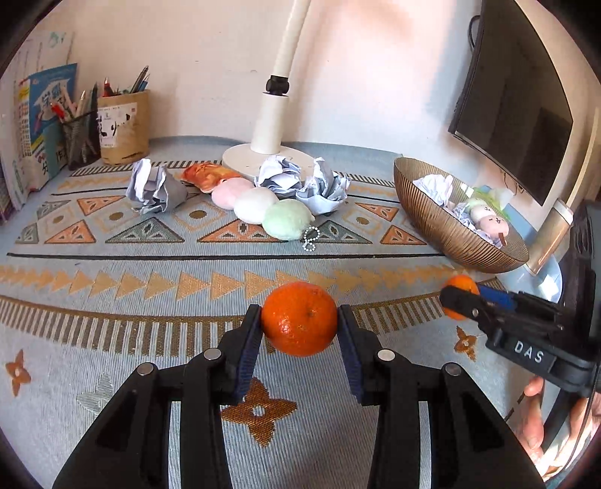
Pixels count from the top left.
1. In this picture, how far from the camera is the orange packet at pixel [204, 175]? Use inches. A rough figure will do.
9 inches or so.
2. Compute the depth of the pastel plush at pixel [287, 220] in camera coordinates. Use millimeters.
Estimated at 208 millimeters.
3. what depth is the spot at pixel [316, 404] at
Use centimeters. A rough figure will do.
About 12 centimeters from the camera.
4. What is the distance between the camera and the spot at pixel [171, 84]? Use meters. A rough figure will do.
I'd say 0.28 meters.
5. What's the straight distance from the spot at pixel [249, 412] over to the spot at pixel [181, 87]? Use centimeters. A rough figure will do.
roughly 46 centimeters
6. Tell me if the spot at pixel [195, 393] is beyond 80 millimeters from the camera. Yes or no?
No
